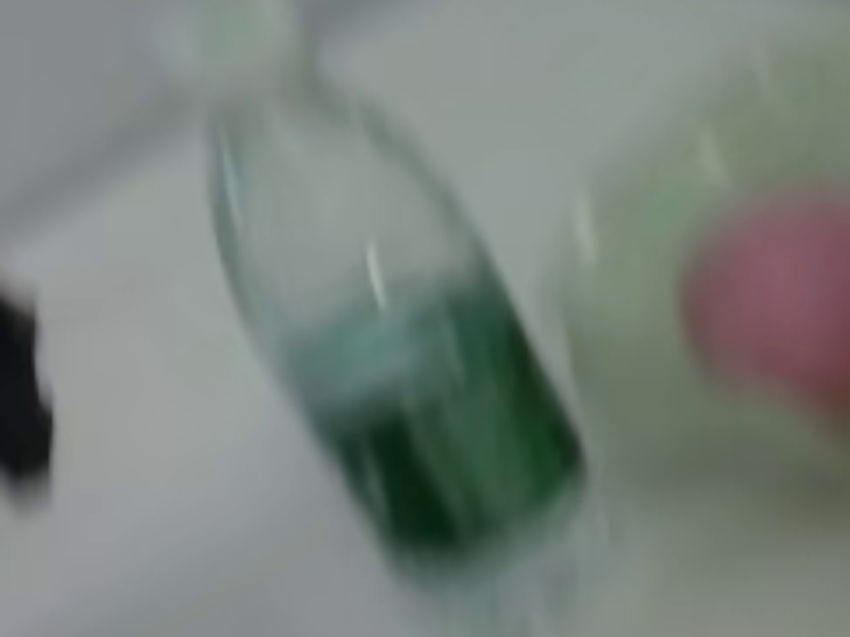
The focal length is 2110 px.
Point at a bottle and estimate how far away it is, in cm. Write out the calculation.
Pixel: (379, 309)
Endpoints: (276, 371), (480, 248)
Span in pixels = sqrt((480 - 276)**2 + (371 - 248)**2) = 238 px
True span ~ 5.6 cm
Depth = focal length * true span / span in pixels = 2110 * 5.6 / 238 = 49.6 cm
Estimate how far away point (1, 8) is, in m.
0.889
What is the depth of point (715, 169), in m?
0.609
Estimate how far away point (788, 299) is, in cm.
51.7
